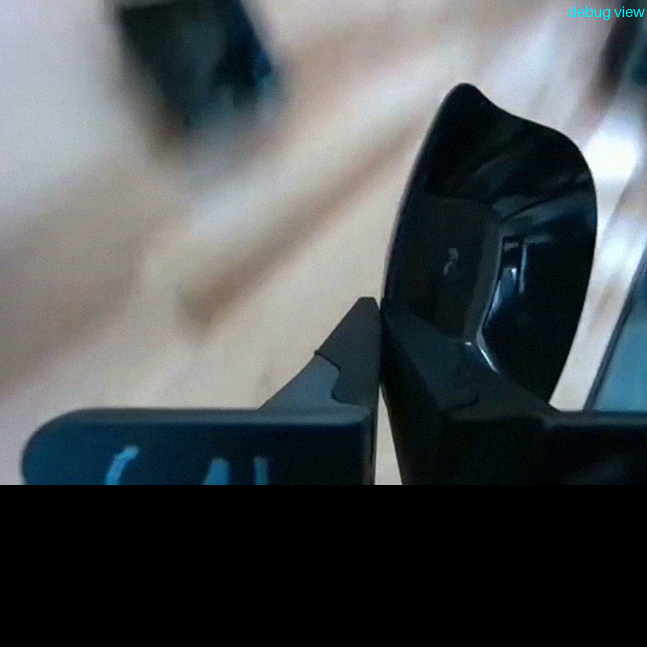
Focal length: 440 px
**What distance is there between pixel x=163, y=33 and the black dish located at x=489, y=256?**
roughly 0.16 metres

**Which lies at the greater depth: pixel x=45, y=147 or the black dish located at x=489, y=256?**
pixel x=45, y=147

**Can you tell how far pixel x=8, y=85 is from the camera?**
roughly 0.15 metres

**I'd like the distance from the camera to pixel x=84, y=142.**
roughly 0.17 metres

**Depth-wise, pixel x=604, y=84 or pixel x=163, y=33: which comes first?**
pixel x=163, y=33

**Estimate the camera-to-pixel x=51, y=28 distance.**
roughly 0.16 metres

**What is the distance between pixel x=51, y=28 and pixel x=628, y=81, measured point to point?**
roughly 0.63 metres

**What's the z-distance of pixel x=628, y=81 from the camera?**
roughly 0.54 metres

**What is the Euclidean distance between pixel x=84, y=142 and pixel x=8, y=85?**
roughly 0.03 metres

